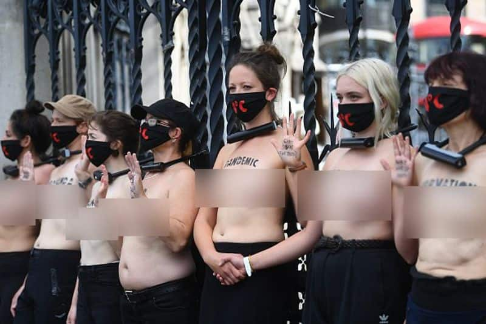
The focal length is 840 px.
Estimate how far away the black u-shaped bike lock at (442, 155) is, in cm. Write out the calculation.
Edge pixels: (419, 146), (466, 164)
Real size ≈ 21.3 cm
Apparent size = √((466 − 419)² + (164 − 146)²) = 50 px
Distance from the camera = focal length × real size / apparent size = 840 × 21.3 / 50 = 357.8 cm
